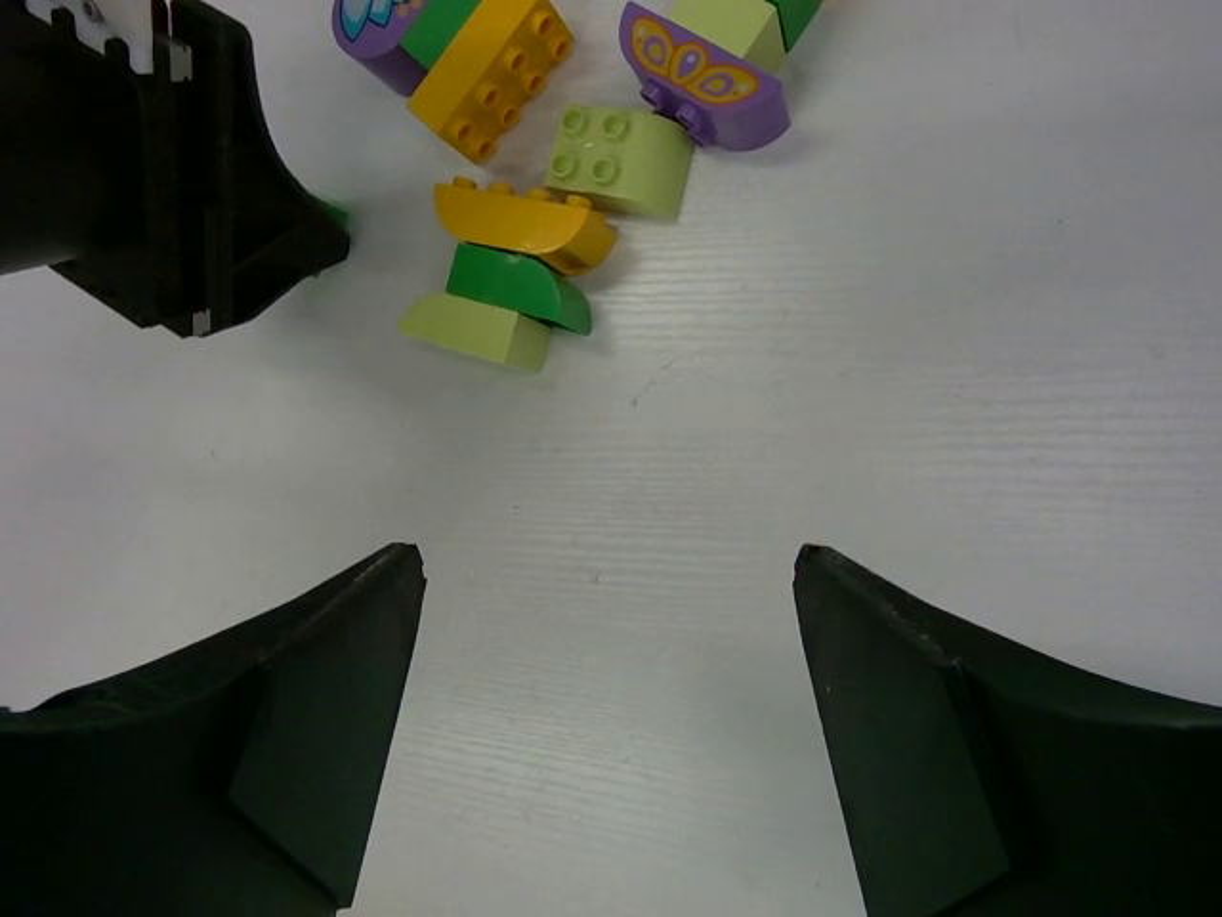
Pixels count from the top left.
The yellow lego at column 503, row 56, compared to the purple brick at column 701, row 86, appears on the left side in the image.
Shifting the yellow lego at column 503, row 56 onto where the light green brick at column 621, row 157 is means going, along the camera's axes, 4 cm to the right, 4 cm down and 1 cm back.
